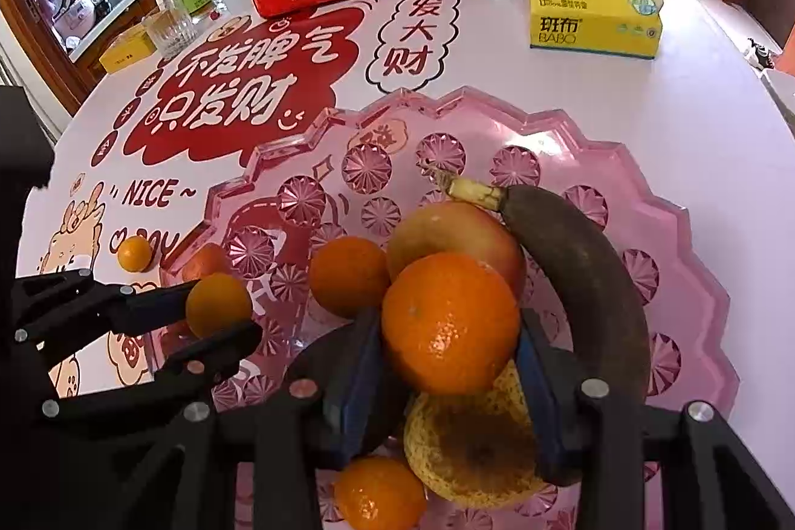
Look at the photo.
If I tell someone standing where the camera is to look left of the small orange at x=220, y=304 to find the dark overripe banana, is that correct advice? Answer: no
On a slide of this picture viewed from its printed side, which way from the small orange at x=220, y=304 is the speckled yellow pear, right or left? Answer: right
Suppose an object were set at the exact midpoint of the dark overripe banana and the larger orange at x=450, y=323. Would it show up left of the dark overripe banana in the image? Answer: yes
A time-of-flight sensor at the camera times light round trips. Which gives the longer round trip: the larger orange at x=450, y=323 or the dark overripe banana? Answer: the dark overripe banana
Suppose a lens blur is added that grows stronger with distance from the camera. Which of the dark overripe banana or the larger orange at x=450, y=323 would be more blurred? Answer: the dark overripe banana
